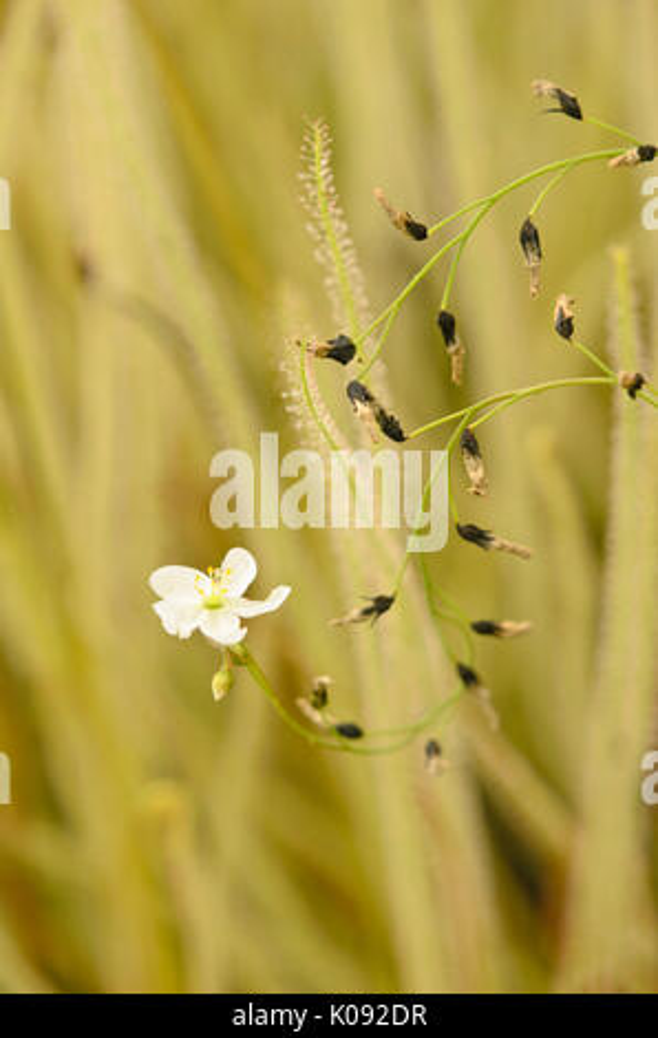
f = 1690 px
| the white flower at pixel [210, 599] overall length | 1.8 cm. |
